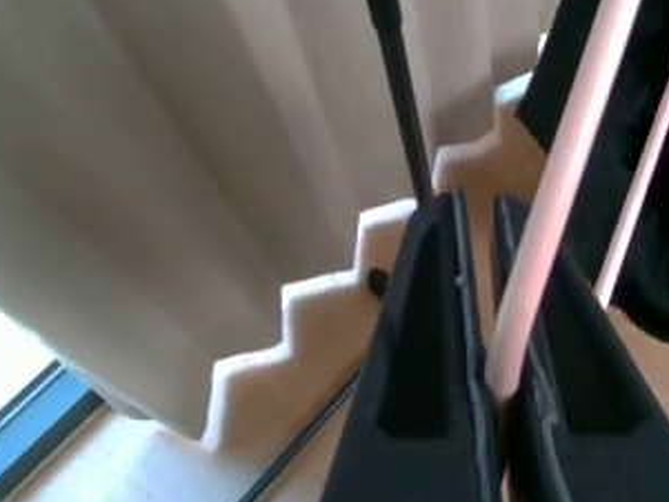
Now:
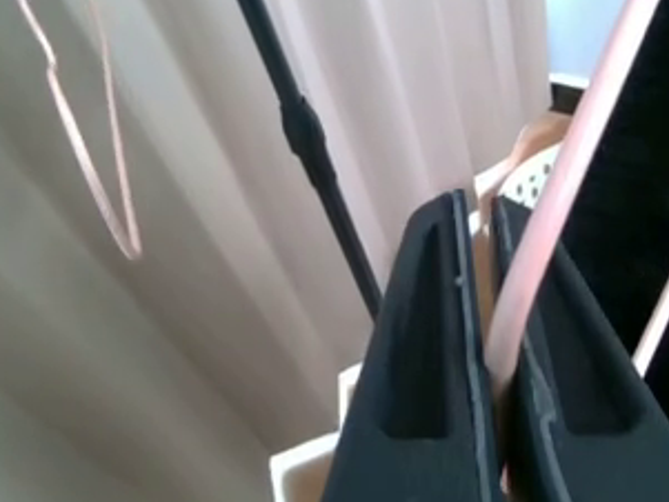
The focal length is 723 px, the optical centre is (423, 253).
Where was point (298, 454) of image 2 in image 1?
[310, 285]
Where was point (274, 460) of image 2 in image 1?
[286, 289]
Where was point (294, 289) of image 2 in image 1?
[331, 124]
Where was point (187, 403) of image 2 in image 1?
[206, 223]
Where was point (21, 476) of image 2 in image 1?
[31, 270]
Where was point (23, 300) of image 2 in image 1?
[42, 93]
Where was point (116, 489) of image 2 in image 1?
[126, 296]
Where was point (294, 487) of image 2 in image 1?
[302, 319]
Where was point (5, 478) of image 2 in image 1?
[15, 271]
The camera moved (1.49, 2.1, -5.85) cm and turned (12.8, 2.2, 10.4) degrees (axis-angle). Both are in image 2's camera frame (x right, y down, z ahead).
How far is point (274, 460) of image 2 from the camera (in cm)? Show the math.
Match in image 1: (286, 289)
Lens distortion: small
Corrected for the turn = (286, 289) rotated by (-12.8, -2.2, -10.4) degrees = (275, 484)
Disparity in y = 484 - 460 = 24 px
Pixels from centre = 484 - 253 = 231 px
Depth = (focal length * move down - pixels from centre * move ahead) / disparity = (723 * 2.1 - 231 * (-5.85)) / 24 = (1518.3 - (-1351.35)) / 24 = 2869.65 / 24 = 119.6 cm
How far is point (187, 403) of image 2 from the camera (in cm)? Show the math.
Match in image 1: (206, 223)
Lens distortion: small
Corrected for the turn = (206, 223) rotated by (-12.8, -2.2, -10.4) degrees = (183, 430)
Disparity in y = 430 - 403 = 27 px
Pixels from centre = 430 - 253 = 177 px
Depth = (focal length * move down - pixels from centre * move ahead) / disparity = (723 * 2.1 - 177 * (-5.85)) / 27 = (1518.3 - (-1035.45)) / 27 = 2553.75 / 27 = 94.6 cm
